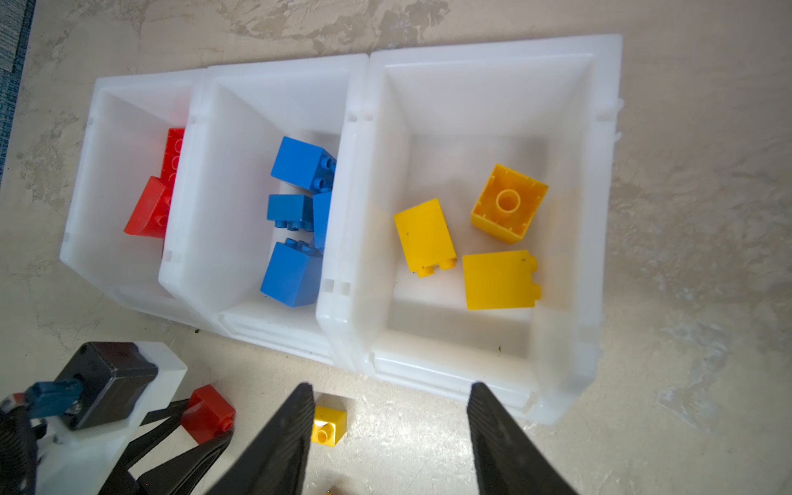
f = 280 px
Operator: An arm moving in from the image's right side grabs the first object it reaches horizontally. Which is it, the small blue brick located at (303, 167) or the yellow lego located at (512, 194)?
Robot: the yellow lego
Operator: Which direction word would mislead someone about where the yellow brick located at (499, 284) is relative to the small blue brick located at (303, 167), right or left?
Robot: left
